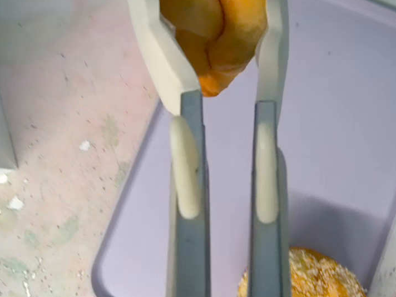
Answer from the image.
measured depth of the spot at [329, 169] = 389 mm
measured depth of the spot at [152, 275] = 393 mm
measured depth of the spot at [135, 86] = 425 mm
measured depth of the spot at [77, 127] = 427 mm
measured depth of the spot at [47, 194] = 421 mm
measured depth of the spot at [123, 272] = 397 mm
